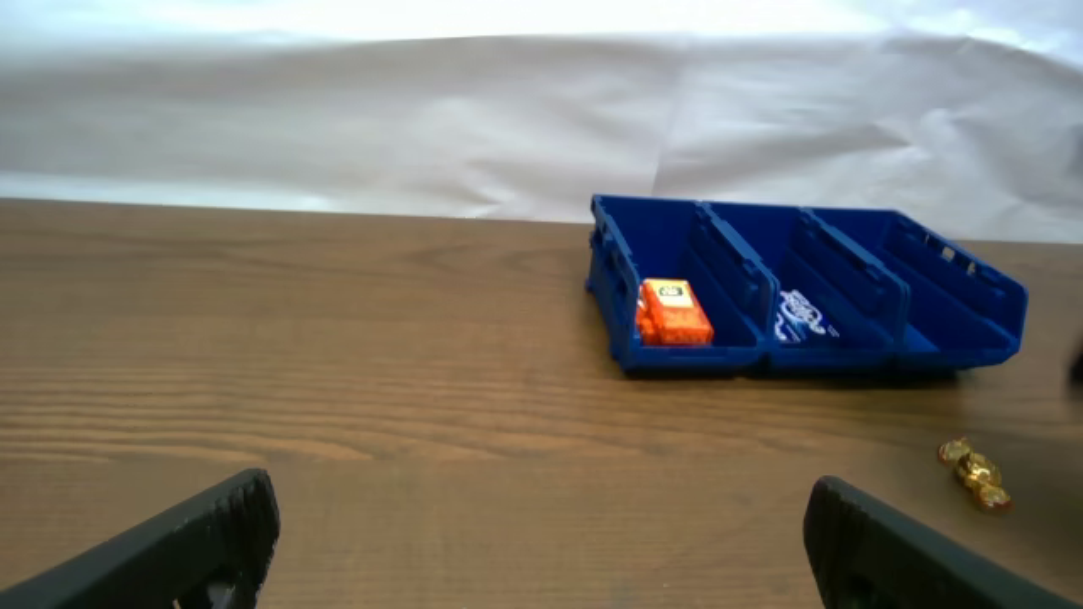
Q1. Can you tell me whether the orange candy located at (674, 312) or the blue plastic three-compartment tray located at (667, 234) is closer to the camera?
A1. The orange candy.

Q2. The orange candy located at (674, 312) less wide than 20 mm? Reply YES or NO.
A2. NO.

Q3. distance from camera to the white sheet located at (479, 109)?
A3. 556 mm.

